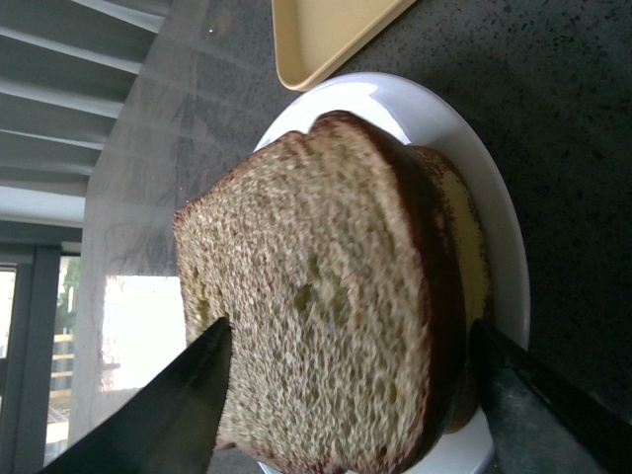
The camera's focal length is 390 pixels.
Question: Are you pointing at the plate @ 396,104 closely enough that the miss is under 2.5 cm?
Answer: No.

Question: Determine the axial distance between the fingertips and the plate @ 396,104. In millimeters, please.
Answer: ~88 mm.

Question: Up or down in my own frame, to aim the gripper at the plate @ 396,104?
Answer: Up.

